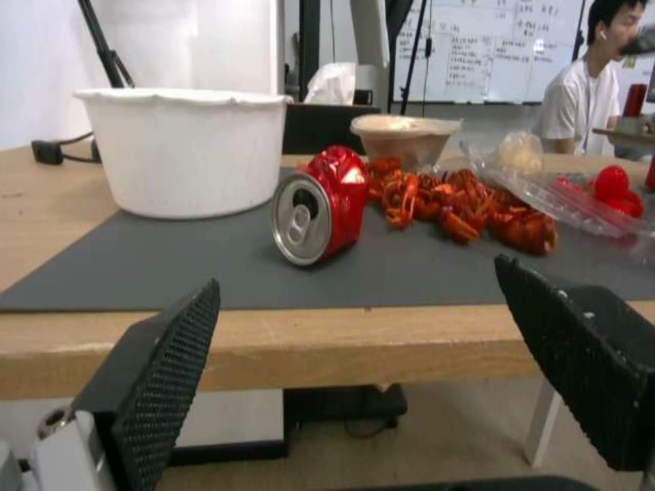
Question: In terms of distance to the camera, which is greater: the big white bowl seen at (185, 146) or the spot at (578, 35)?
(1) the big white bowl seen at (185, 146)
(2) the spot at (578, 35)
Answer: 2

Question: In terms of distance to the camera, which is greater: the spot at (531, 46) or the crushed red can seen at (321, 204)?
(1) the spot at (531, 46)
(2) the crushed red can seen at (321, 204)
Answer: 1

Question: In terms of distance to the camera, which is greater: the spot at (197, 347) or the spot at (358, 39)?
(1) the spot at (358, 39)
(2) the spot at (197, 347)
Answer: 1

Question: In terms of distance to the camera, which is greater: the spot at (569, 31) or the spot at (93, 339)?
(1) the spot at (93, 339)
(2) the spot at (569, 31)
Answer: 2

Question: Tell me the distance from the camera to the spot at (437, 67).
(1) 4.71 m
(2) 2.49 m
Answer: 2

Question: Tell me the distance between the crushed red can seen at (321, 204) and the big white bowl seen at (185, 146).
(1) 0.15 m
(2) 0.07 m
Answer: 1

